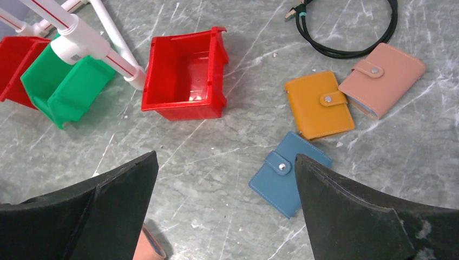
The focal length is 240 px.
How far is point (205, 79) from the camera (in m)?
0.45
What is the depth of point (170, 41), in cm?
44.7
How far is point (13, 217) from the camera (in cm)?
5.3
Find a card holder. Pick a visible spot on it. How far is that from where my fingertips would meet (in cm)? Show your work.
Where the fingertips would meet: pixel (224, 158), depth: about 14.9 cm
Card holder: pixel (386, 73), depth: about 34.8 cm
Ahead = object depth - fingertip depth = 34.8 - 14.9 = 19.9 cm
Right of the fingertips: about 23.5 cm
Down from the fingertips: about -10.2 cm
Distance = sqrt(ahead^2 + right^2 + down^2) = sqrt(19.9^2 + 23.5^2 + (-10.2)^2) = 32.4 cm
